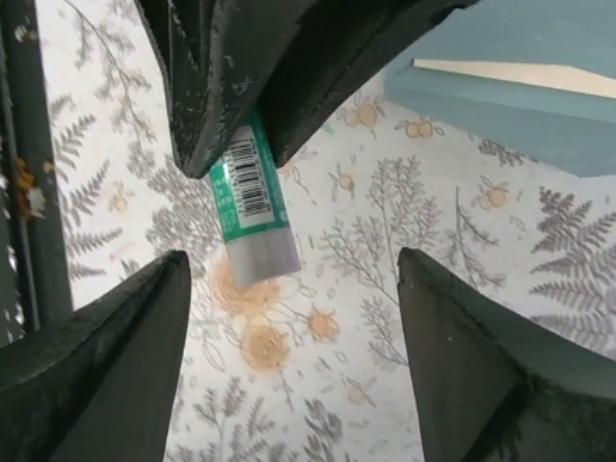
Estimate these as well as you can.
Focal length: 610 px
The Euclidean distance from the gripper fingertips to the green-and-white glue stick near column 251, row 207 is 2.4 centimeters.
